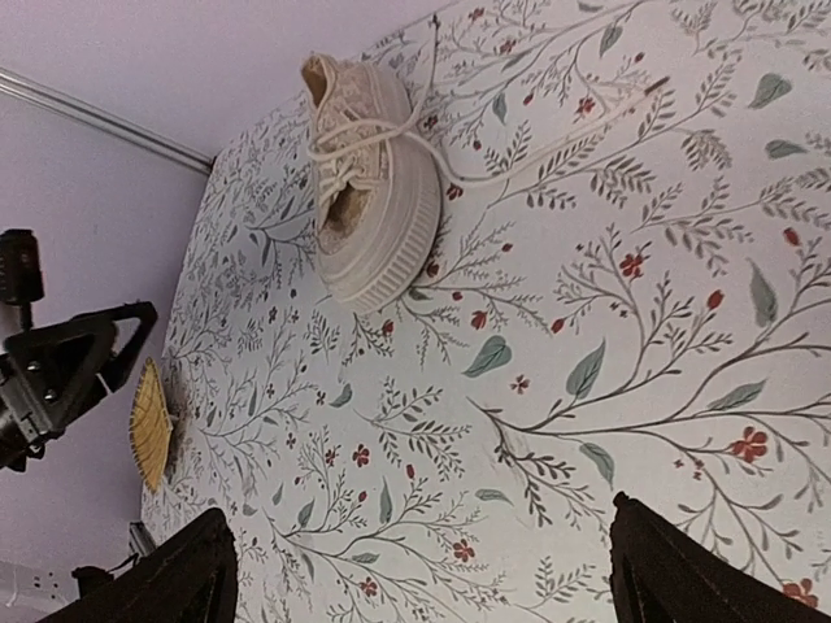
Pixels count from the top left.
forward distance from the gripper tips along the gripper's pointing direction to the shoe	22.7 cm
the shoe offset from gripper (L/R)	2.6 cm left
